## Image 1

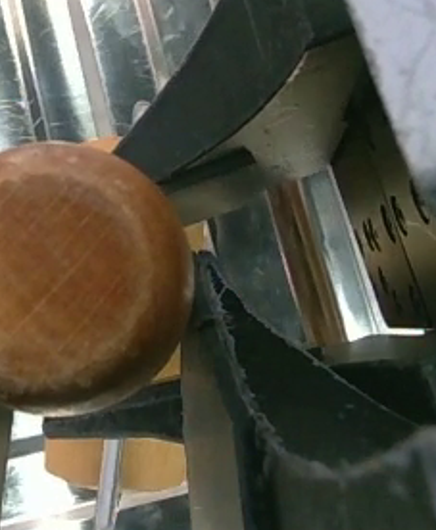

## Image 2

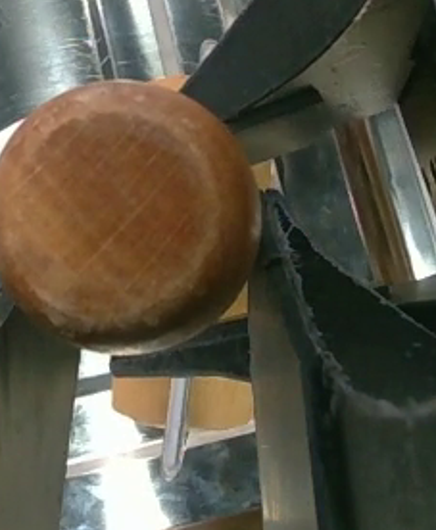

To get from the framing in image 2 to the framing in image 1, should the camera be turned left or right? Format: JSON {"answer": "right"}
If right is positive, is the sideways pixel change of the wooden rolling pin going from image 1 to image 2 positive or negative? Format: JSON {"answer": "positive"}
